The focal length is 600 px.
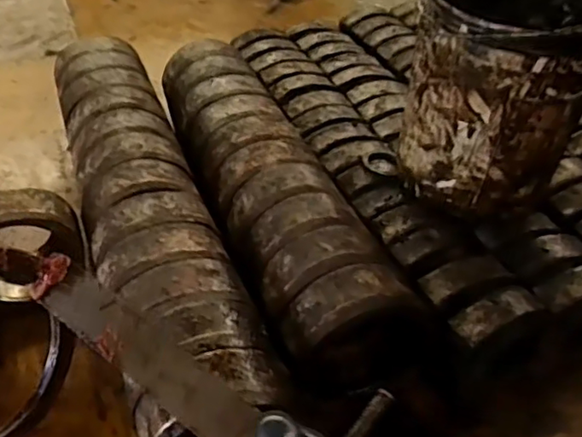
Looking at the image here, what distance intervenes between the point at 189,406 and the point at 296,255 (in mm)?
599

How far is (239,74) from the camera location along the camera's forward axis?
135.2 centimetres

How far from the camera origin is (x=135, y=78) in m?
1.370

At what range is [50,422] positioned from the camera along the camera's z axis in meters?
0.963

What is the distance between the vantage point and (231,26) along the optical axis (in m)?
2.071

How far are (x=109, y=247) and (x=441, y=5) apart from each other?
633mm

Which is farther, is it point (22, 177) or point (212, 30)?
point (212, 30)

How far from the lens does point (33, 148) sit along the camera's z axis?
5.019ft

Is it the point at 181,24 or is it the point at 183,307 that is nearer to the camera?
the point at 183,307

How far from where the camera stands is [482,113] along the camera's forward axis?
0.944 meters

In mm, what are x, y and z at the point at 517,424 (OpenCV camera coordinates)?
(366, 335, 988)

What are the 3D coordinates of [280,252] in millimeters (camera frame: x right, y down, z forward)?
(-18, 55, 982)

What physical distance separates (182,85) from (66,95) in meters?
0.262

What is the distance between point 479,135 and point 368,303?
0.322 m

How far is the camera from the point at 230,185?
1130 millimetres

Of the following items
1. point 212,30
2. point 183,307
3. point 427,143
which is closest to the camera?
point 183,307

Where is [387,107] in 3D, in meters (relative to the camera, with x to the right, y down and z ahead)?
(0.212, -0.243, 1.372)

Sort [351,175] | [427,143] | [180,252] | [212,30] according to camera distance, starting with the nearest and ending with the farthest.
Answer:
[180,252] < [427,143] < [351,175] < [212,30]

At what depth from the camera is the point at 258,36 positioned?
5.376ft

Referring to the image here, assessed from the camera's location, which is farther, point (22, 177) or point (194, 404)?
point (22, 177)

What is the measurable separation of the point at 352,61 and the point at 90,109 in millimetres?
655

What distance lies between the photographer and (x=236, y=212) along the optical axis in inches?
43.17

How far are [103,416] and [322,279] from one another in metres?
0.435
